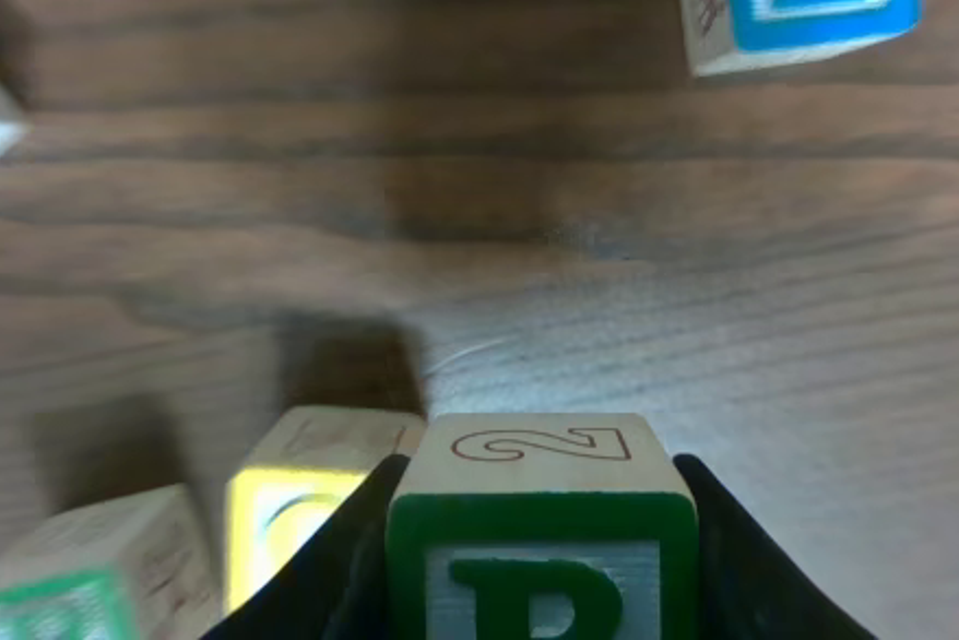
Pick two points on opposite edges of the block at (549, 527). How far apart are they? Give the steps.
True size ≈ 3.1 cm
Edge pixels: (387, 527), (695, 527)
Apparent size = 695 - 387 = 308 px
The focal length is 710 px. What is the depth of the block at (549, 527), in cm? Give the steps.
Distance = focal length * true size / apparent size = 710 * 3.1 / 308 = 7.1 cm
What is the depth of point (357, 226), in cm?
14.2
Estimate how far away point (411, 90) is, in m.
0.14
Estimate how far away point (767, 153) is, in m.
0.14
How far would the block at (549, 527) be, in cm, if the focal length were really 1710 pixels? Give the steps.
Distance = focal length * true size / apparent size = 1710 * 3.1 / 308 = 17.2 cm
